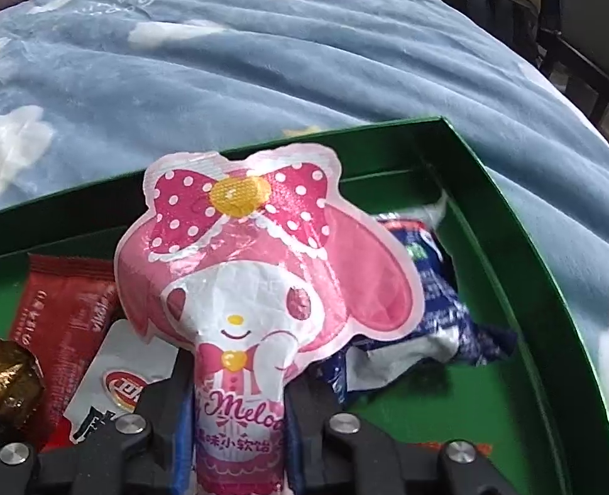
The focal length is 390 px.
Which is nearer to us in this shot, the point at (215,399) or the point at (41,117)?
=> The closer one is the point at (215,399).
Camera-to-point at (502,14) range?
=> It's roughly 100.2cm from the lens.
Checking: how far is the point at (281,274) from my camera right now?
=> Close to 10.1cm.
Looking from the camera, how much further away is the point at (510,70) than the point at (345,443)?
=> Depth difference is 21.6cm.
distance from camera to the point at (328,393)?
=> Its depth is about 9.3cm.
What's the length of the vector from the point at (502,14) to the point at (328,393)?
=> Looks like 139.5cm.
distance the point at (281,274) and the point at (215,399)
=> ~3.6cm
